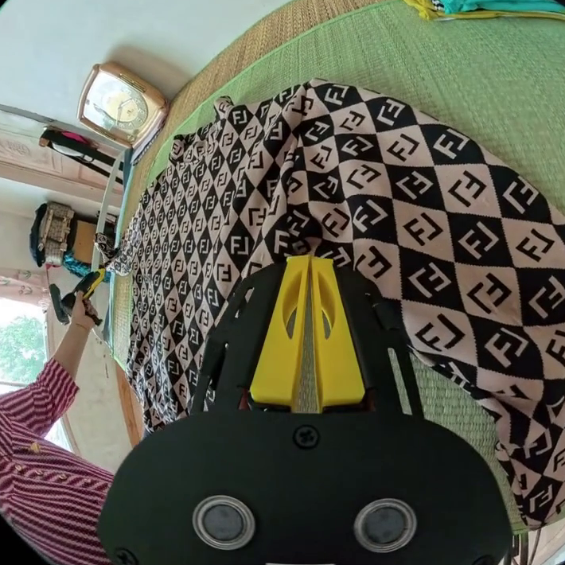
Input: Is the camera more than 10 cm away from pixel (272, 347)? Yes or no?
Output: No.
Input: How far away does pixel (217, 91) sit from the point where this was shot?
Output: 0.415 m.
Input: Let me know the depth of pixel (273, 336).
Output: 0.080 m.
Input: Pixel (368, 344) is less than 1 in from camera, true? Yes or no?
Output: No.
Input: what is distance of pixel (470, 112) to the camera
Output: 0.124 m.
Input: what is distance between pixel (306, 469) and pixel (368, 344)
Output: 0.046 m.
